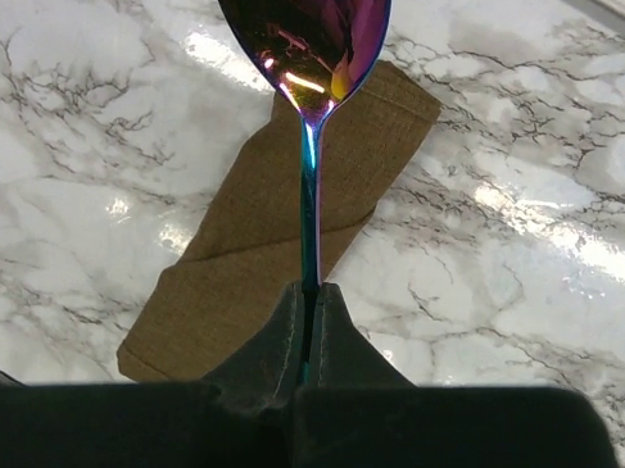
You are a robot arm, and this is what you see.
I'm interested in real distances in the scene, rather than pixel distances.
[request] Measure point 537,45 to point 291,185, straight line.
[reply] 6.7 inches
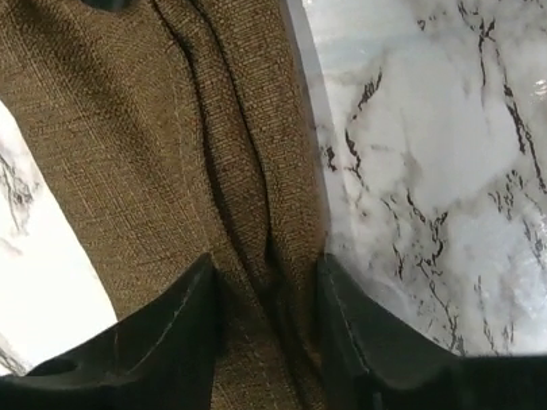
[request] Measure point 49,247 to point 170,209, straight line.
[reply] 2.7 inches
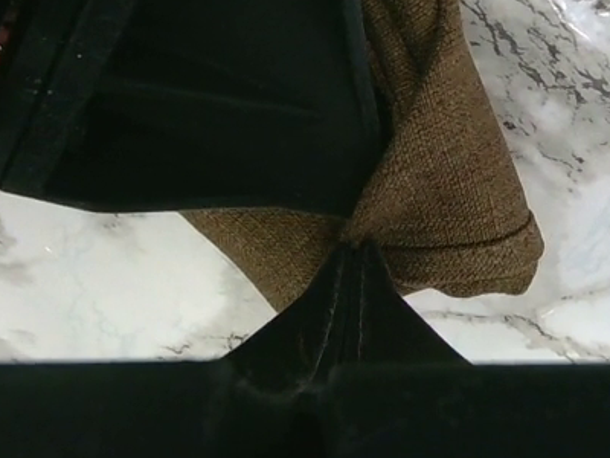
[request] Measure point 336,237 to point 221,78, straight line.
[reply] 2.3 inches
